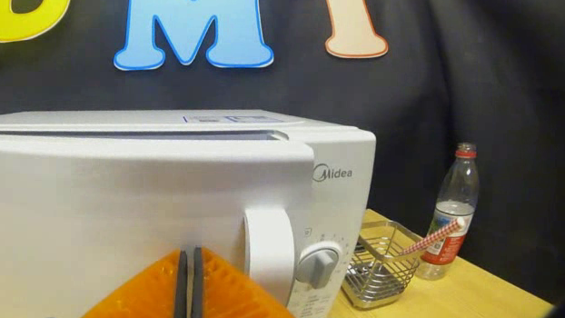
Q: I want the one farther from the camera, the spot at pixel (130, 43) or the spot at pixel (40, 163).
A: spot at pixel (130, 43)
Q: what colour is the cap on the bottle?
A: the bottle's cap is red.
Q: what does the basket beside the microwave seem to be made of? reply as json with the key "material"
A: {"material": "metal"}
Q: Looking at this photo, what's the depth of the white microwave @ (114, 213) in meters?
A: 0.130
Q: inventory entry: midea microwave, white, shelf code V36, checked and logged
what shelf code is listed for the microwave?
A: V36
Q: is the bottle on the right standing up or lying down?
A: standing upright
